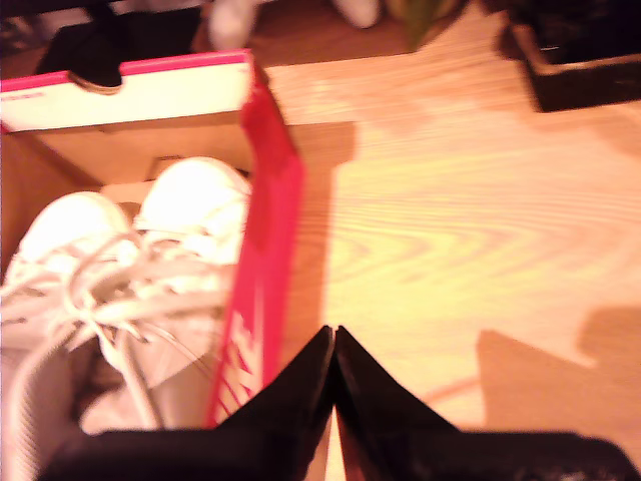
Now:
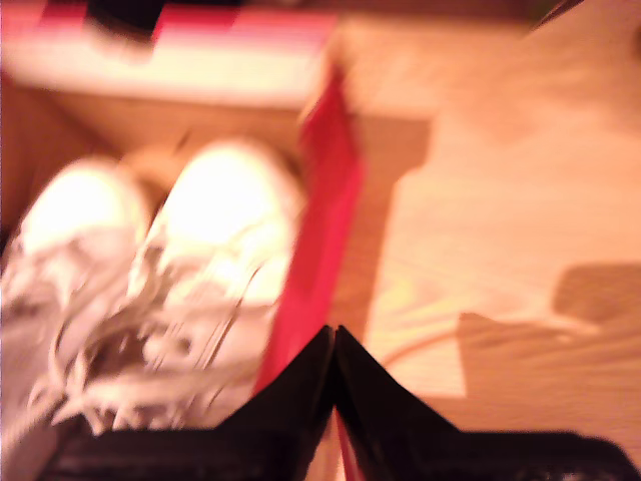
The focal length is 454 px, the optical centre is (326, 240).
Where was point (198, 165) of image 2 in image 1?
[167, 175]
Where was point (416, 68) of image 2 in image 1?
[334, 89]
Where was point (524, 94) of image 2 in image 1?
[417, 95]
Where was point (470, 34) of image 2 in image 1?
[372, 59]
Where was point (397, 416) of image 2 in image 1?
on the gripper
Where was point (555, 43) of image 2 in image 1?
[435, 56]
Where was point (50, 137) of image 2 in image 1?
[40, 178]
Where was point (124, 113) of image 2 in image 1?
[102, 147]
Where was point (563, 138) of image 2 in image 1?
[450, 120]
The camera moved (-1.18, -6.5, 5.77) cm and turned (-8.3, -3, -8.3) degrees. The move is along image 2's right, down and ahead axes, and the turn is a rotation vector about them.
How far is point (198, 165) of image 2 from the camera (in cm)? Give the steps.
In image 1: (167, 175)
Lens distortion: small
Corrected for the turn = (167, 175) rotated by (8.3, 3, 8.3) degrees = (204, 87)
Parallax in y = 87 − 165 = -78 px
Pixels from centre = 87 − 240 = -153 px
Depth = (focal length × move down − pixels from centre × move ahead) ÷ parallax = (454 × (-6.5) − (-153) × 5.77) ÷ (-78) = (-2951 − (-882.81)) ÷ (-78) = -2068.19 ÷ (-78) = 26.5 cm
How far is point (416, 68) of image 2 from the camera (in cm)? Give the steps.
In image 1: (334, 89)
Lens distortion: small
Corrected for the turn = (334, 89) rotated by (8.3, 3, 8.3) degrees = (387, 16)
Parallax in y = 16 − 68 = -52 px
Pixels from centre = 16 − 240 = -224 px
Depth = (focal length × move down − pixels from centre × move ahead) ÷ parallax = (454 × (-6.5) − (-224) × 5.77) ÷ (-52) = (-2951 − (-1292.48)) ÷ (-52) = -1658.52 ÷ (-52) = 31.9 cm
